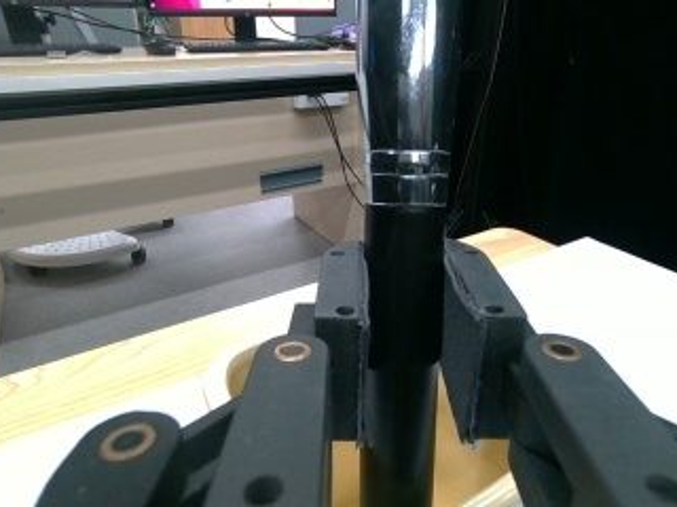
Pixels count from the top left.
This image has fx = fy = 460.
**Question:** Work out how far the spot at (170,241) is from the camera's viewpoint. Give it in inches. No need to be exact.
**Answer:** 76 inches.

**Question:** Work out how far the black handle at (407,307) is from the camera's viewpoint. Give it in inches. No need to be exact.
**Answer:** 4 inches.

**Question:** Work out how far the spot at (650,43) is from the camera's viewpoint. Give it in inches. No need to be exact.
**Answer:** 40 inches.

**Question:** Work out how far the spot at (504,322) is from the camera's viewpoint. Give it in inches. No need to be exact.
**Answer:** 3 inches.

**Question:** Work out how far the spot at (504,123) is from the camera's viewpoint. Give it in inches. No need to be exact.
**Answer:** 50 inches.

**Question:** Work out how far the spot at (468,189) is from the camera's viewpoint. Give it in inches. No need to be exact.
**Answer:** 53 inches.

